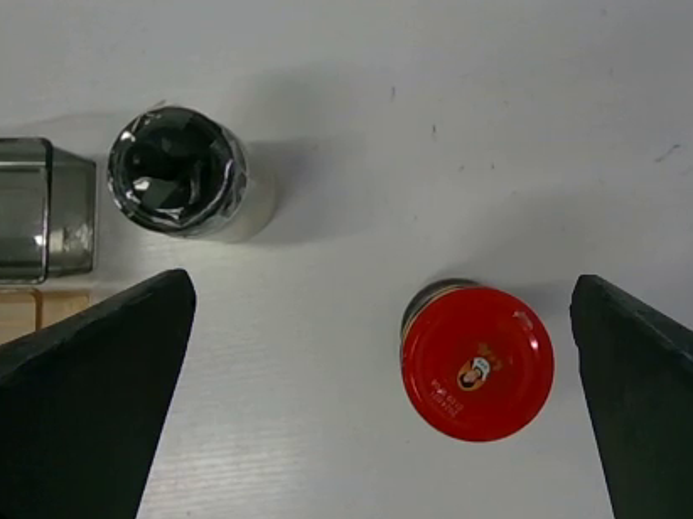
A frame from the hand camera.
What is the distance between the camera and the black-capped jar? About 0.310 meters.
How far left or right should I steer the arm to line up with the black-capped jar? 0.101 meters left.
